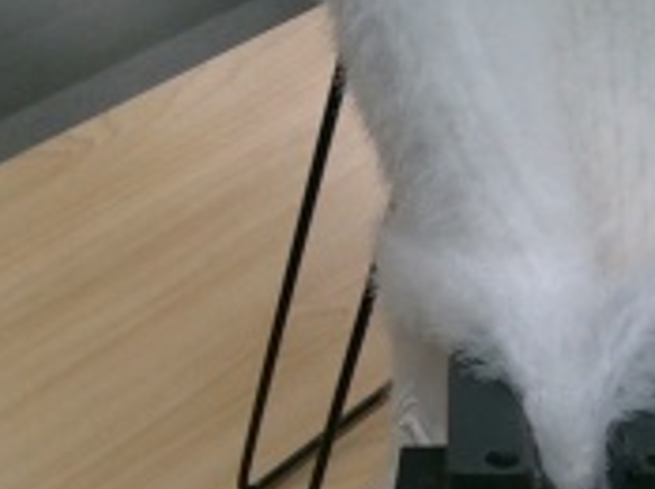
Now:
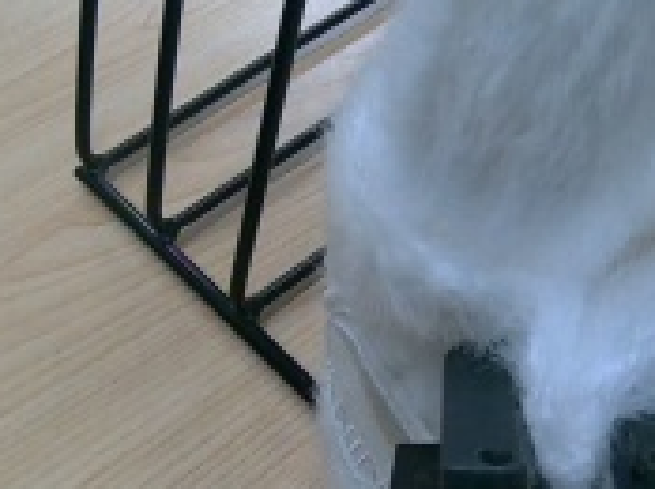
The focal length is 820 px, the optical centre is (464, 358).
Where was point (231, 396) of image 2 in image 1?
out of view
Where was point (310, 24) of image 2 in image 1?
hidden
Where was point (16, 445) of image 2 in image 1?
out of view
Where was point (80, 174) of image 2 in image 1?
out of view
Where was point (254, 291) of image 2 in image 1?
out of view
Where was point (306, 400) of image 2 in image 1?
out of view
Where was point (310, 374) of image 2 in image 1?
out of view
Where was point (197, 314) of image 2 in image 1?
out of view
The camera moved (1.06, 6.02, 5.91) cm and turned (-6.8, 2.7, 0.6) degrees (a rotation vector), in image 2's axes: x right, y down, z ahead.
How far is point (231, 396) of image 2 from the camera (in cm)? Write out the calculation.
Same point in image 1: out of view, so can't triangulate
Depth ≈ 17.2 cm
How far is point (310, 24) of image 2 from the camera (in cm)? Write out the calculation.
Same point in image 1: hidden, so can't triangulate
Depth ≈ 23.3 cm
